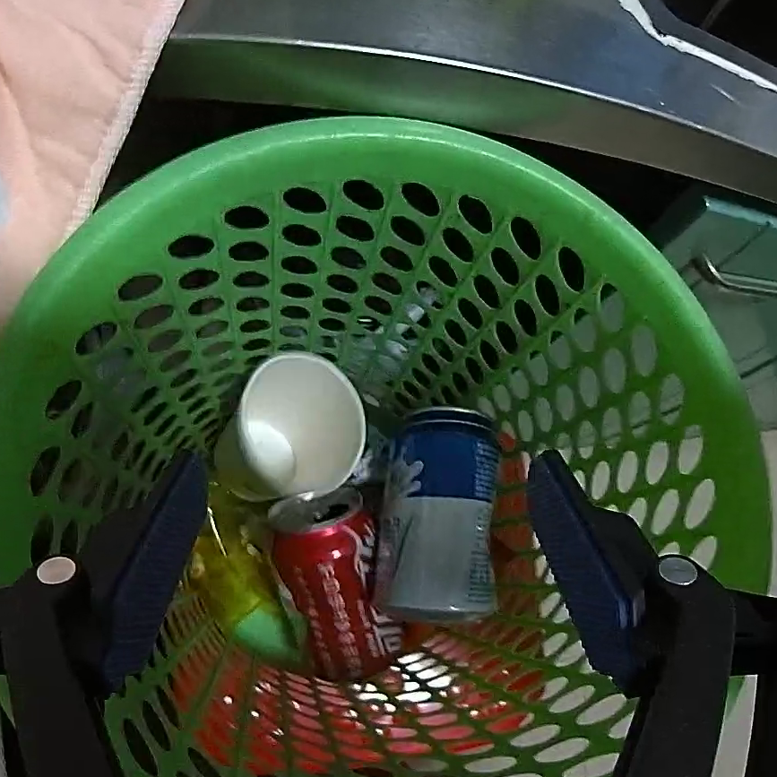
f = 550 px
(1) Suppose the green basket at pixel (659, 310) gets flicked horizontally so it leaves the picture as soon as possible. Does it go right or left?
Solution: right
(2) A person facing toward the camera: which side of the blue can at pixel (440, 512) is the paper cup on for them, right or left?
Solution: right
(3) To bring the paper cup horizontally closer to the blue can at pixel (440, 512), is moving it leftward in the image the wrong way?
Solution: yes
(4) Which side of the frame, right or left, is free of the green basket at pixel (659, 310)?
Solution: left
